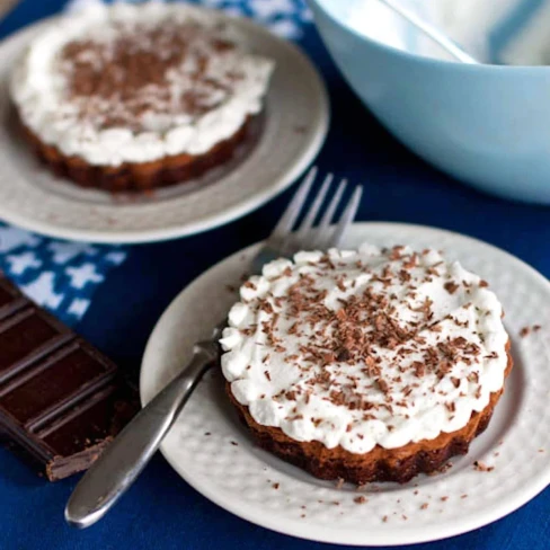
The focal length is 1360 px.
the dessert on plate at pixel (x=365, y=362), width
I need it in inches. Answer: About 4 in, judging by the image.
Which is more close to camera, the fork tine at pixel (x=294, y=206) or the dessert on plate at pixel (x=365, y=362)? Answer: That would be the dessert on plate.
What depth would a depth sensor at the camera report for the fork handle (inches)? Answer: That's 19 in.
